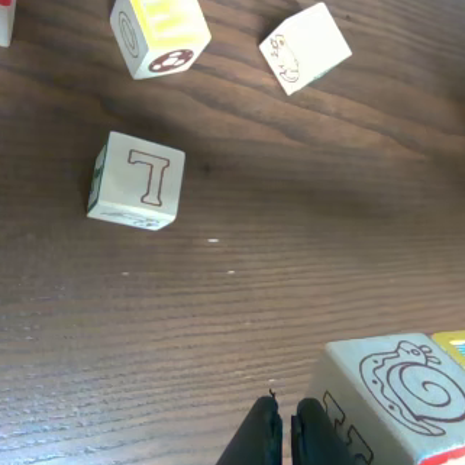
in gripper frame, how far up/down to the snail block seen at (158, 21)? 74 millimeters up
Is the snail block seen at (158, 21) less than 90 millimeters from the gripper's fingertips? no
